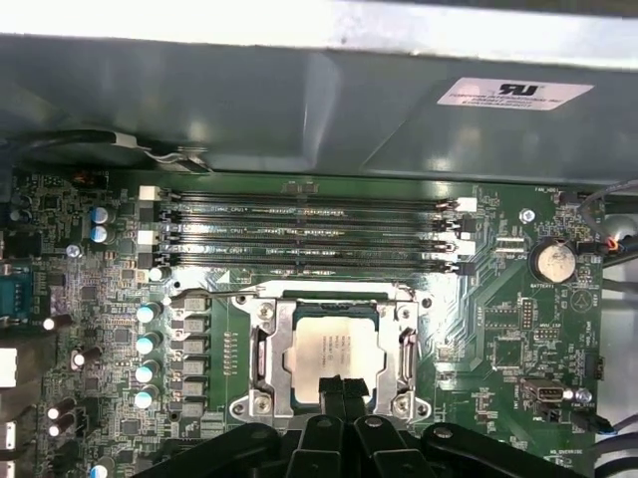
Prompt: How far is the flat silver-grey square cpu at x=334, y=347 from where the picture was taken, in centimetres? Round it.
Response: approximately 19 centimetres

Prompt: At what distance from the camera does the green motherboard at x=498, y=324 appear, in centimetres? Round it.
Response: approximately 21 centimetres

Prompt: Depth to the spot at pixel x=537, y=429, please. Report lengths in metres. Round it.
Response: approximately 0.21 metres

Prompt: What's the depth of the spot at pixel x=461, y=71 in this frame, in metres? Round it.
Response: approximately 0.08 metres

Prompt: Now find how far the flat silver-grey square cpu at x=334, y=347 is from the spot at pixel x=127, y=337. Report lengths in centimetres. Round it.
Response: approximately 10 centimetres

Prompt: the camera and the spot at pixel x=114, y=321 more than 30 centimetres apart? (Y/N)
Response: N

